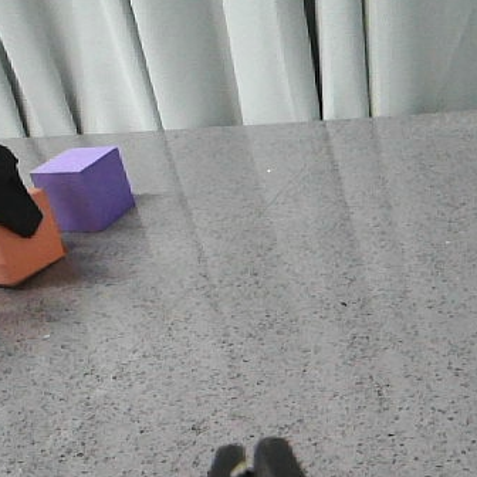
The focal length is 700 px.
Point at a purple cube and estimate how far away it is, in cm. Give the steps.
Position in the image: (85, 182)
Edge pixels: (68, 151), (105, 226)
Size in the image = √((105 − 68)² + (226 − 151)²) = 84 px
Physical size ≈ 8.0 cm
Distance = focal length × physical size / size in the image = 700 × 8.0 / 84 = 66.7 cm
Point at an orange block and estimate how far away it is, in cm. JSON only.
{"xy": [0, 257], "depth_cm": 55.2}
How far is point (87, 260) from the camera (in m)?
0.592
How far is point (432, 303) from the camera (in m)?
0.430
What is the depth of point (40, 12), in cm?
88.3
